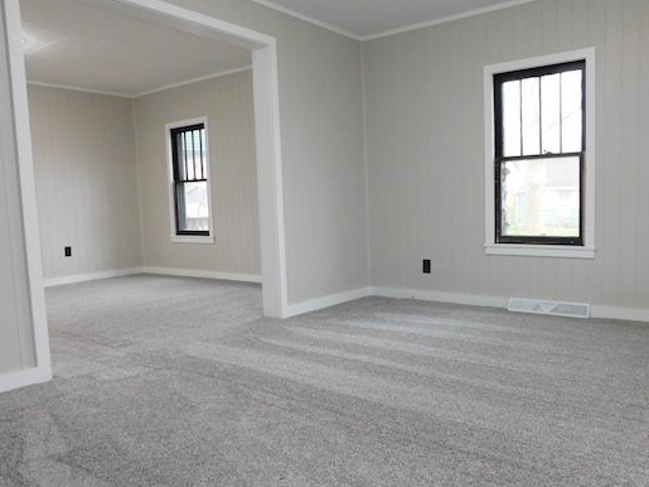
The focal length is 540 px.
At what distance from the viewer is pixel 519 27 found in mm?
4373

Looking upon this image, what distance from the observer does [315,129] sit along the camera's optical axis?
16.1 ft

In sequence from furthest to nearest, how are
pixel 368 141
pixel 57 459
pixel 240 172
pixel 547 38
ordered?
pixel 240 172 > pixel 368 141 > pixel 547 38 > pixel 57 459

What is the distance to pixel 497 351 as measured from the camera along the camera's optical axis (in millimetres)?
3354

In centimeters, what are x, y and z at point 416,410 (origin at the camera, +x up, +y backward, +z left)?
(-77, -246, -43)

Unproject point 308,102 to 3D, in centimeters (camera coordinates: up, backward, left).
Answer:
(125, -482, 14)

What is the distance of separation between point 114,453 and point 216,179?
17.1ft

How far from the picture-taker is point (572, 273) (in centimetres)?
426

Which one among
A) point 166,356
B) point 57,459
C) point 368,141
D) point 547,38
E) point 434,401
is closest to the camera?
point 57,459

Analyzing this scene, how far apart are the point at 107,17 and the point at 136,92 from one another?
11.0 ft

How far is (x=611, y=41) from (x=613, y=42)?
14mm

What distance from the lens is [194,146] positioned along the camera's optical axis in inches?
292

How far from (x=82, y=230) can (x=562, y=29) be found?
6.28m

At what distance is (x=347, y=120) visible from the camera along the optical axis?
5235 mm

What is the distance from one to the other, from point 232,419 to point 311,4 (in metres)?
3.40

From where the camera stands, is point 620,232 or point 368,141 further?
point 368,141

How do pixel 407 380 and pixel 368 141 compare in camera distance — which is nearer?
pixel 407 380

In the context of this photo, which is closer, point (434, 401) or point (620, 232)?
point (434, 401)

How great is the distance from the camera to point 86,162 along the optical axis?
24.7ft

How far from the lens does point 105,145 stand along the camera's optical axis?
7.72 meters

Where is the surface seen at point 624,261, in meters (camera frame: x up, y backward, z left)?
(-0.14, -4.01, -2.30)

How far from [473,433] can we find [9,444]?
192 centimetres

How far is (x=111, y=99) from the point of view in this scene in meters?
7.78
